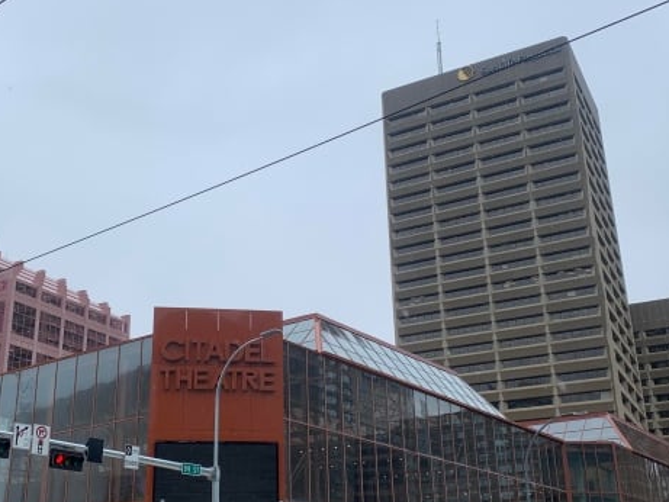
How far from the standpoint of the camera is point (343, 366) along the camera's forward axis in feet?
133

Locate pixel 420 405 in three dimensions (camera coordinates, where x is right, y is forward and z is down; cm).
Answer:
(457, 4596, 836)

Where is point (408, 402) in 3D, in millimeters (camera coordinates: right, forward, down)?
(3866, 44977, 8036)

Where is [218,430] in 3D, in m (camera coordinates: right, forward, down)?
(-4.38, 31.69, 6.80)

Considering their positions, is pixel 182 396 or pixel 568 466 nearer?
pixel 182 396

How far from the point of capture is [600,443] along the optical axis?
62190 mm

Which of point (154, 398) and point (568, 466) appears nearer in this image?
point (154, 398)

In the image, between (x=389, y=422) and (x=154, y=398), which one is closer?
(x=154, y=398)

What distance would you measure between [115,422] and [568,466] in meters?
36.9

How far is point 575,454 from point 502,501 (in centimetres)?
1252

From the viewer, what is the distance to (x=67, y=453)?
22878mm

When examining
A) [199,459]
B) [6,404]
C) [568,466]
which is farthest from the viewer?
[568,466]

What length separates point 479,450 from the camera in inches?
1990

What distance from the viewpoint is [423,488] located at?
44009mm

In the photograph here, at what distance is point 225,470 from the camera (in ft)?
111

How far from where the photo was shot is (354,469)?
3912 centimetres

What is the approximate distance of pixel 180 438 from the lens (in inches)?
1342

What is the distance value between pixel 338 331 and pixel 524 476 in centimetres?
1813

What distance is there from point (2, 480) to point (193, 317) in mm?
14139

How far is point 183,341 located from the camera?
117 feet

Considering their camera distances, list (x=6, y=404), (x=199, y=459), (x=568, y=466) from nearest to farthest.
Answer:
(x=199, y=459)
(x=6, y=404)
(x=568, y=466)

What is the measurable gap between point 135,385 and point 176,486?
5516mm

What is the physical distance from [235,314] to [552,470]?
32490mm
